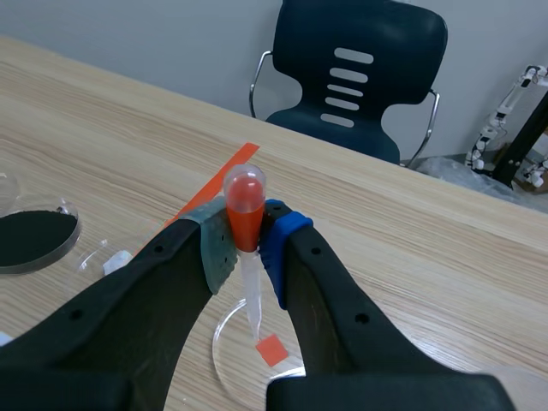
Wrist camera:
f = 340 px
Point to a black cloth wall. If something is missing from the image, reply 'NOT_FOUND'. NOT_FOUND
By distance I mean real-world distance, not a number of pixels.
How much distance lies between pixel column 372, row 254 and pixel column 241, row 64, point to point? 89.0 centimeters
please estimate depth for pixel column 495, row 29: 112.4 centimeters
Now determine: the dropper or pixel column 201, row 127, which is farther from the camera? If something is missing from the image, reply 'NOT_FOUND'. pixel column 201, row 127
